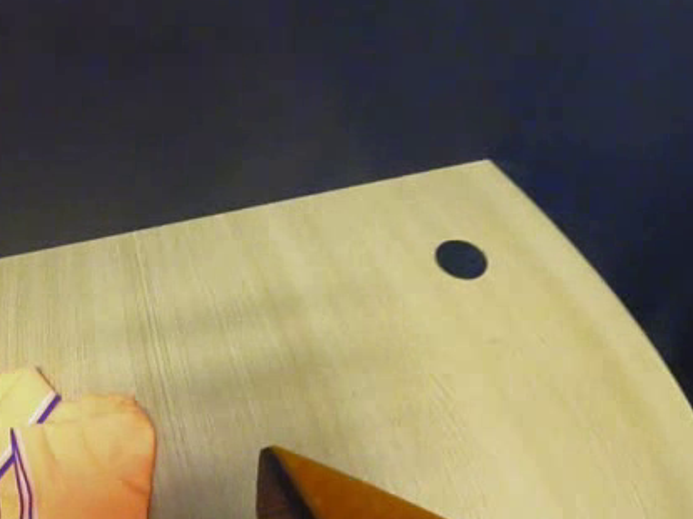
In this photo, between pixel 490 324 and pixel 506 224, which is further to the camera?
pixel 506 224

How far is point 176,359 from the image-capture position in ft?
1.337

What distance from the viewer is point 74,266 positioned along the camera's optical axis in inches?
18.66

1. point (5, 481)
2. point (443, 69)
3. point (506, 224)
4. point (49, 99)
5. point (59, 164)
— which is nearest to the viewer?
point (5, 481)

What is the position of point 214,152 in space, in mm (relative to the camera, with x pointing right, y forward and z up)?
(-116, 465, 110)

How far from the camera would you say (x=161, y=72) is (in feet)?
1.226

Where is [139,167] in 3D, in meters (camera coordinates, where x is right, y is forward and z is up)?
(-0.182, 0.446, 0.094)

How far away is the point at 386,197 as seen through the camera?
23.08 inches

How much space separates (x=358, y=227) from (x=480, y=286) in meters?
0.142

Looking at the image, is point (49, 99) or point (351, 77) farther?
point (351, 77)

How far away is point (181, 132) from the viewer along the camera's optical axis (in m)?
0.431

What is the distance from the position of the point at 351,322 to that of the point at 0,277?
1.135ft

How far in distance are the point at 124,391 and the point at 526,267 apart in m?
0.392

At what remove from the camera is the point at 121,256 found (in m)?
0.490

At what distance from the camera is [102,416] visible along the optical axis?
1.177 ft

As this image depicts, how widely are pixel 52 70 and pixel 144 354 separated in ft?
0.882

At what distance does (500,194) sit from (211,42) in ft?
1.240

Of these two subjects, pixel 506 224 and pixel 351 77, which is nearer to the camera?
pixel 351 77

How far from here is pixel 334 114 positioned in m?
0.483

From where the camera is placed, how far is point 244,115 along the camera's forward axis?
1.453 feet

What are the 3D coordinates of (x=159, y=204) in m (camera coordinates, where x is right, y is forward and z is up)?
(-0.180, 0.494, 0.061)

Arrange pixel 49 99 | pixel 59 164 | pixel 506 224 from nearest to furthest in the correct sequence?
pixel 49 99
pixel 59 164
pixel 506 224

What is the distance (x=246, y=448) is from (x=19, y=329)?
0.794 ft
